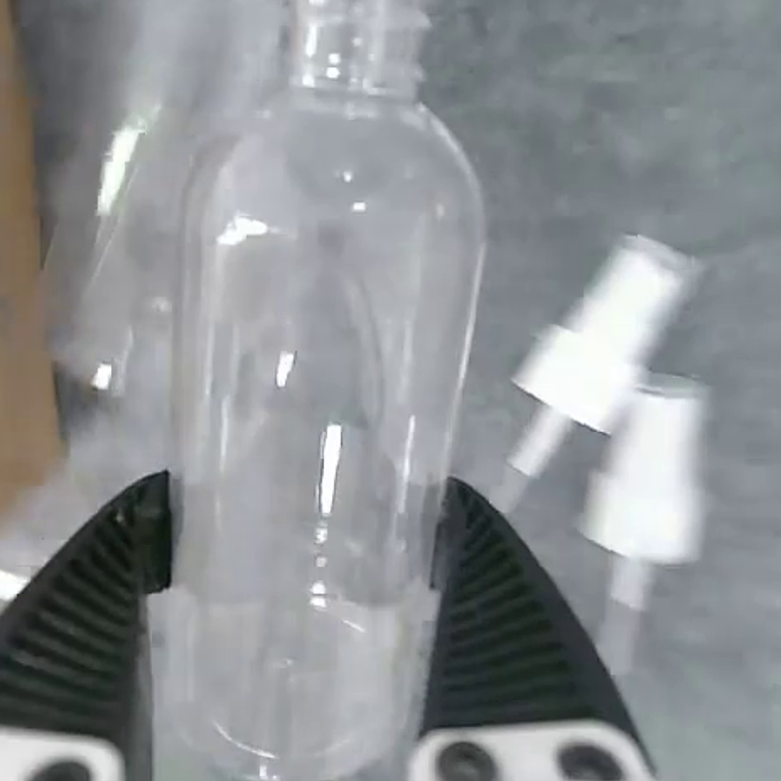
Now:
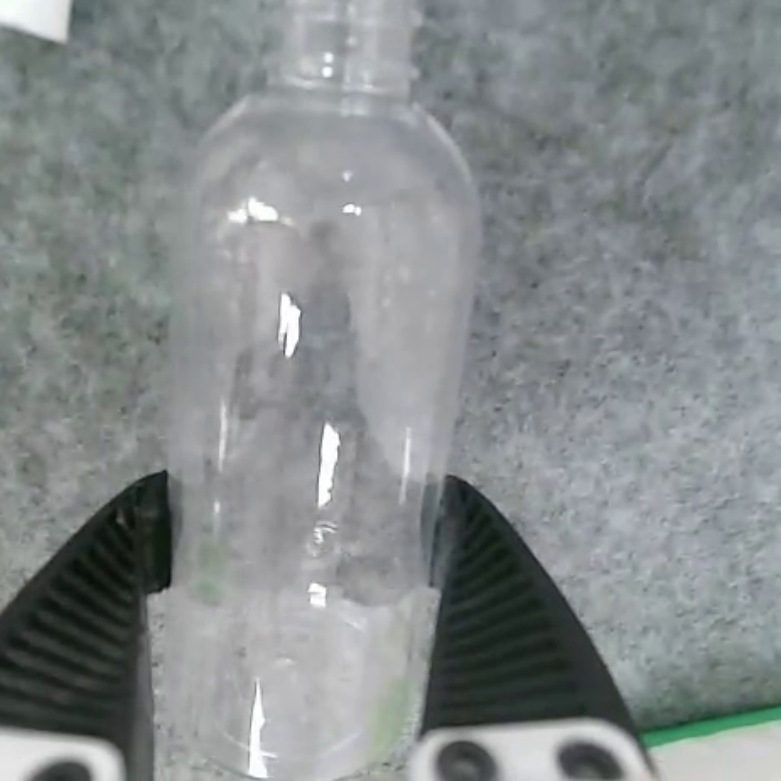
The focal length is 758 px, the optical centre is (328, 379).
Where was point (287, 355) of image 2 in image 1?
moved
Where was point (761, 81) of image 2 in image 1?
out of view
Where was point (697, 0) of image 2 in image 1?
out of view
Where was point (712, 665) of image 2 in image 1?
out of view
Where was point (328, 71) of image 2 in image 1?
moved
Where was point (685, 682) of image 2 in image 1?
out of view
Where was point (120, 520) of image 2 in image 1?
on the gripper
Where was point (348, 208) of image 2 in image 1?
moved
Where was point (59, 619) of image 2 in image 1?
on the gripper
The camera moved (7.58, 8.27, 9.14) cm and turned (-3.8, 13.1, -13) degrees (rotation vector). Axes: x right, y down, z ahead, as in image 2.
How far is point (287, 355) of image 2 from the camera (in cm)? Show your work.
Same point in image 1: it moved, so can't triangulate
Estimated depth ≈ 11.5 cm
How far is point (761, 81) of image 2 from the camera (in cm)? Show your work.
Same point in image 1: out of view, so can't triangulate
Estimated depth ≈ 13.8 cm
